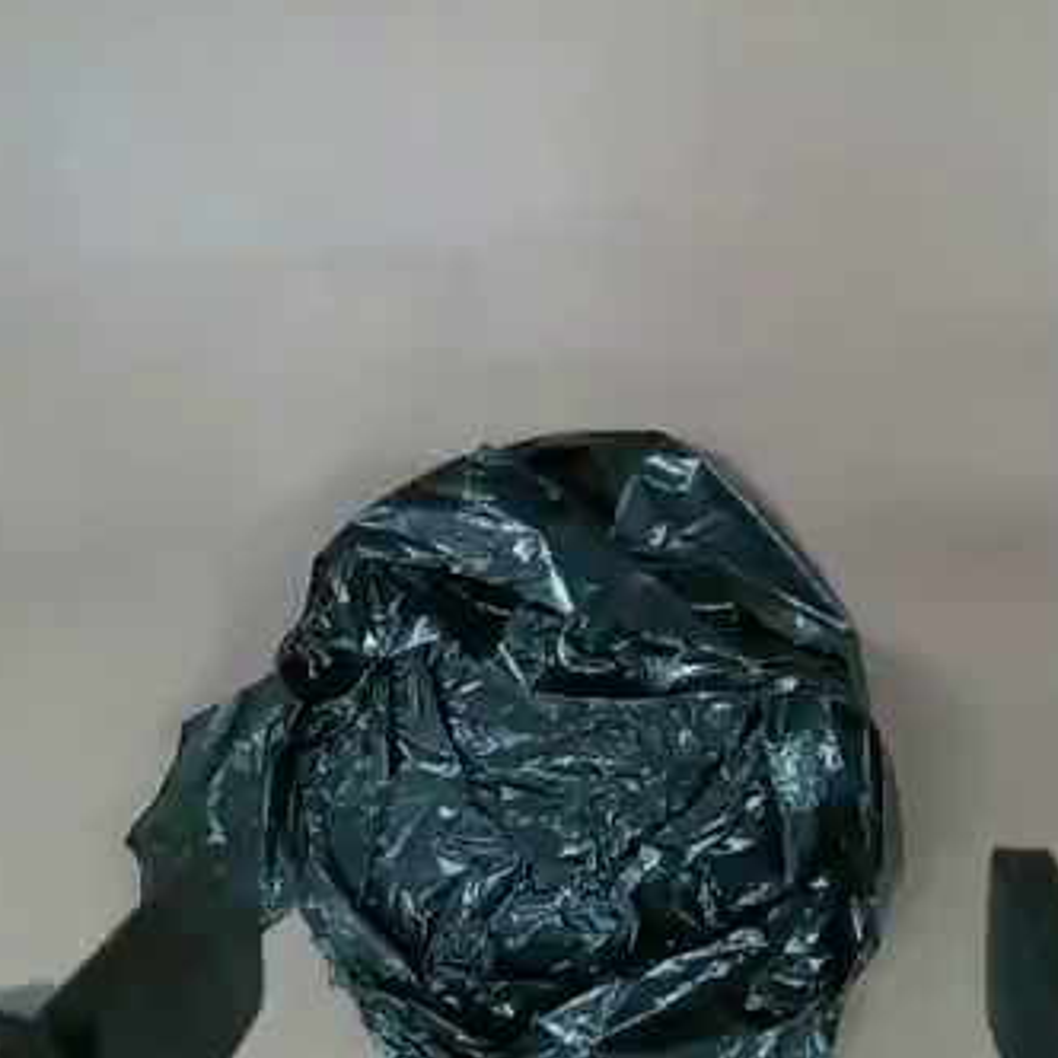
[request] Please work out how wide the glossy black thin plastic bag is. Round it. Don't use digits.
[reply] thirty-three centimetres
[request] Need depth of the glossy black thin plastic bag from the camera. Round it. Don't use digits.
[reply] sixty-three centimetres
